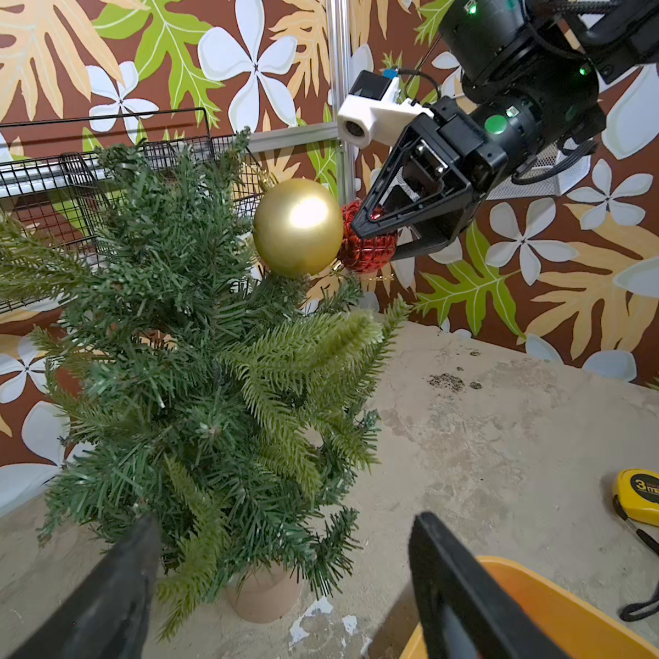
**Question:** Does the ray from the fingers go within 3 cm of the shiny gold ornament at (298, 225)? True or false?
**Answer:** false

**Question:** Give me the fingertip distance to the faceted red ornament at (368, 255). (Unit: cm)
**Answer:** 22.6 cm

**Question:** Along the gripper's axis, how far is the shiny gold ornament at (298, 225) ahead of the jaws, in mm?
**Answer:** 153 mm

